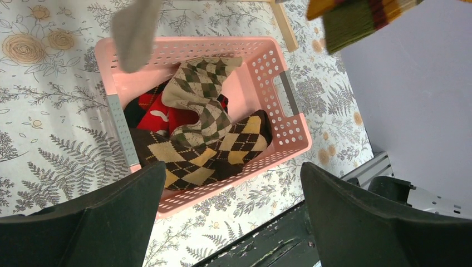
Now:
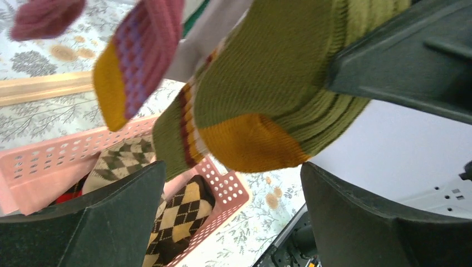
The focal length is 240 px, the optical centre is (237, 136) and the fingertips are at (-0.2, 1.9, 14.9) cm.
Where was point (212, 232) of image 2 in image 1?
[267, 166]
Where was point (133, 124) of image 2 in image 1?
[216, 41]
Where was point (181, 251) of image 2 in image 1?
[234, 173]
